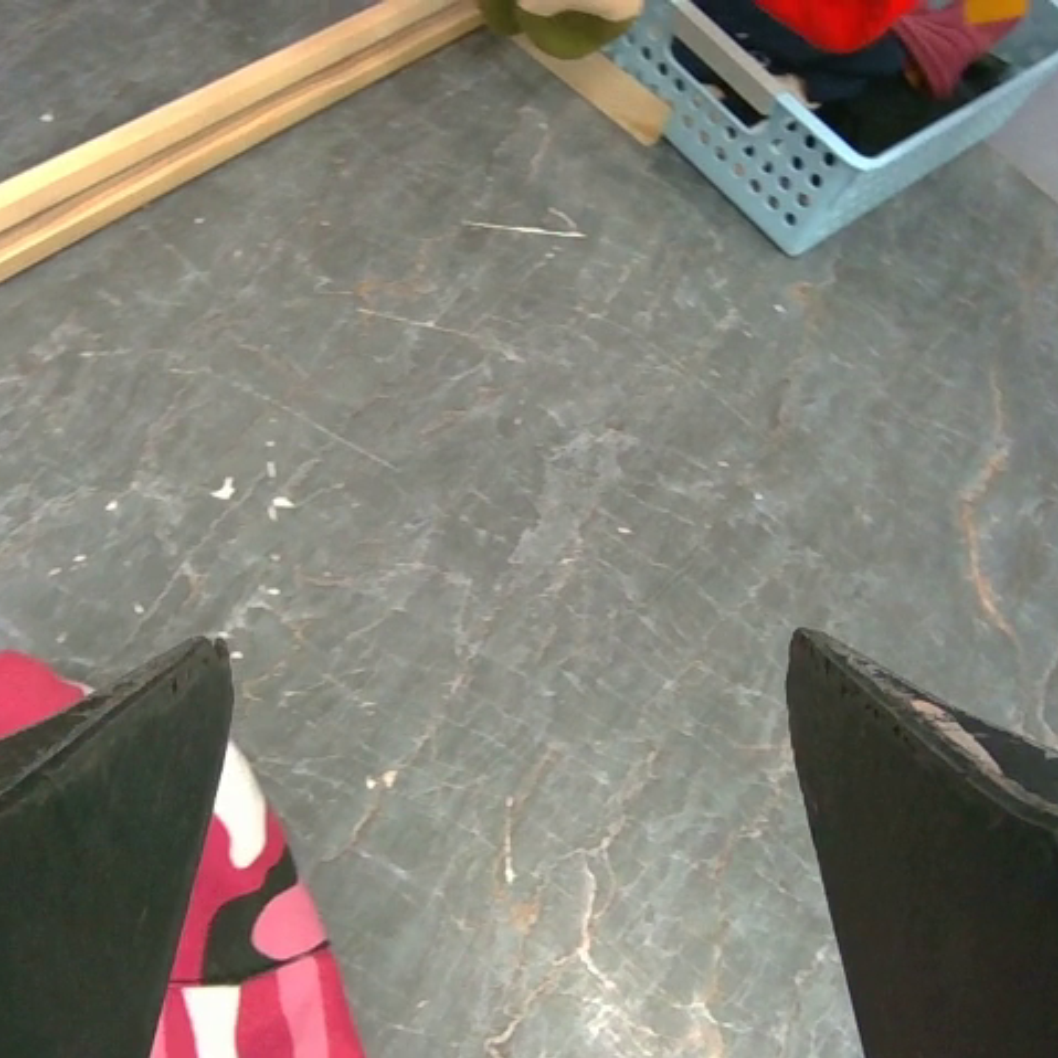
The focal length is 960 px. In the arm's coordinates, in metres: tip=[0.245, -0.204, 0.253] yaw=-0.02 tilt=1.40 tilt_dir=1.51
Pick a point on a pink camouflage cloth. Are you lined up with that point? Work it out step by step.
Pink camouflage cloth: at (252, 992)
Going straight down, the gripper lands at: (366, 895)
Error right in the image ~ -0.036 m
Error up in the image ~ -0.036 m
Image right, in the arm's axes = (cos(yaw), sin(yaw)) = (cos(-0.02), sin(-0.02)) = (1.000, -0.020)
Image up, in the arm's axes = (-sin(yaw), cos(yaw)) = (0.020, 1.000)
Move = error right * image right + error up * image up = -0.036 * (1.000, -0.020) + (-0.036) * (0.020, 1.000) = (-0.037, -0.035) m
Target = tip + move = (0.245, -0.204) + (-0.037, -0.035) = (0.208, -0.239) m
Distance to move = sqrt((-0.037)**2 + (-0.035)**2) = 0.051 m
Lined up (within 0.02 m)? 0.051 >= 0.02, so no
